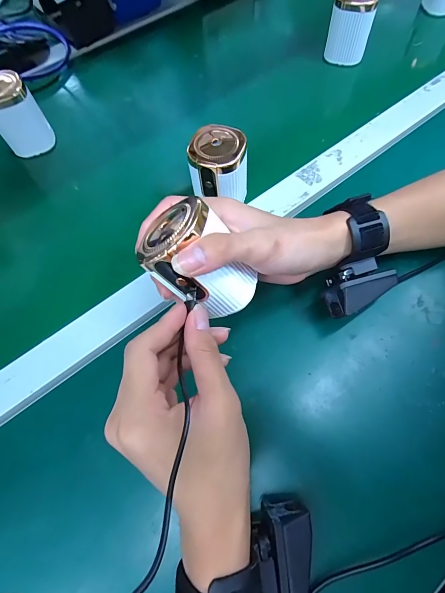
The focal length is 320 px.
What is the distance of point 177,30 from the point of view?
0.57 meters

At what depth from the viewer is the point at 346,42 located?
43.5cm

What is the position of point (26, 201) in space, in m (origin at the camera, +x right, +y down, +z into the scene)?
(-0.362, -0.174, 0.605)

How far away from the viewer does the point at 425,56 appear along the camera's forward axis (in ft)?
1.81

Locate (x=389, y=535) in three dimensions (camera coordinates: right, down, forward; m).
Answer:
(0.124, 0.178, 0.229)

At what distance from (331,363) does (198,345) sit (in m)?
0.15

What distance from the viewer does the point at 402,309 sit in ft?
0.98

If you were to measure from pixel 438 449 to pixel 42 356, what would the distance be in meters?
0.35

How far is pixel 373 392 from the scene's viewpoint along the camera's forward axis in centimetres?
27.6

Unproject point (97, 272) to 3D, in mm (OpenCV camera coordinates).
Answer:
(-274, -50, 710)

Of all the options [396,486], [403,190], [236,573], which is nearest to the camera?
[236,573]

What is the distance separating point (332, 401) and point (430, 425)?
7.9 cm

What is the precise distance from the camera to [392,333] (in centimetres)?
29.0

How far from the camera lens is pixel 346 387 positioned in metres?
0.28

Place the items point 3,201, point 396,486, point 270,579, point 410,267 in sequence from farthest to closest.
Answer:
point 3,201, point 410,267, point 396,486, point 270,579

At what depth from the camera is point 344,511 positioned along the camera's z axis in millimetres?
240

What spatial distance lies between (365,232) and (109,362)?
0.25 metres

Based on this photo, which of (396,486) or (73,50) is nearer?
(396,486)

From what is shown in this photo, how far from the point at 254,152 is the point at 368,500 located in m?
0.71

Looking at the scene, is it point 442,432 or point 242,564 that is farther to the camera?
point 442,432

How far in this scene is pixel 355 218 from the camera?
0.24m

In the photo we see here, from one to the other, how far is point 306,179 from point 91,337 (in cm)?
28.9

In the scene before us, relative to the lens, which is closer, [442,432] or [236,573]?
[236,573]
